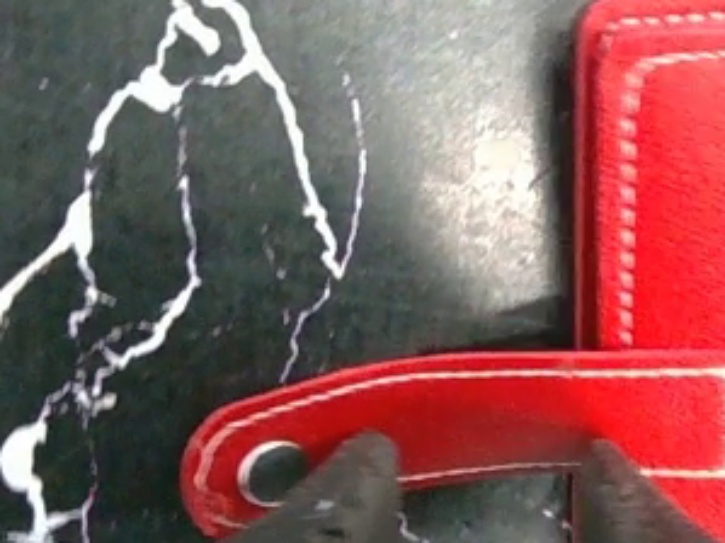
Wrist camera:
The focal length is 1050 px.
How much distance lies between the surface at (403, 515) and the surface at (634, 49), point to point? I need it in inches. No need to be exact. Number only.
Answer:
3
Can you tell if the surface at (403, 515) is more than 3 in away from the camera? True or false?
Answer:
true
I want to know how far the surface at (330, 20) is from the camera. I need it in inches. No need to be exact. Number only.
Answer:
5
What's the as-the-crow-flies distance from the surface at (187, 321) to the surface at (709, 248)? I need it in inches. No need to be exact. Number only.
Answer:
3
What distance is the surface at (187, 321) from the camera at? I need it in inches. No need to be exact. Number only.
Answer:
5
